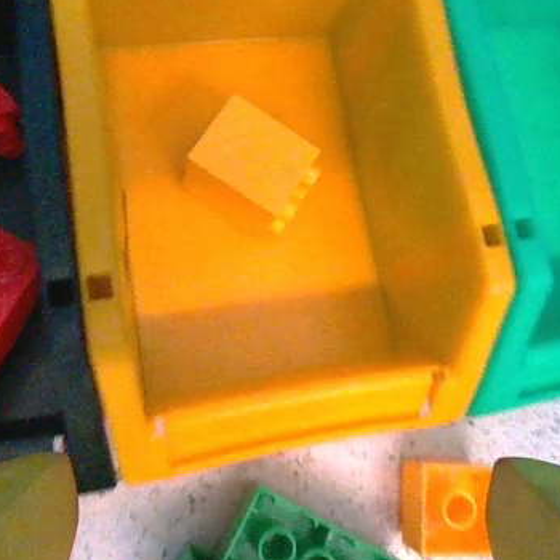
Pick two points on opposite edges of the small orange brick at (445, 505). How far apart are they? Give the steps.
Physical span ≈ 3.2 cm
Endpoints: (444, 556), (446, 461)
Span in the image = sqrt((446 - 444)^2 + (556 - 461)^2) = 95 px
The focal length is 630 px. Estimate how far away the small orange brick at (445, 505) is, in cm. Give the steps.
Distance = focal length * physical span / span in the image = 630 * 3.2 / 95 = 21.2 cm
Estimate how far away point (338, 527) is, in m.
0.215
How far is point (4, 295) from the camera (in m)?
0.188
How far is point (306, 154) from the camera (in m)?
0.227
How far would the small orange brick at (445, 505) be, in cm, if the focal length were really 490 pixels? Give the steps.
Distance = focal length * physical span / span in the image = 490 * 3.2 / 95 = 16.5 cm
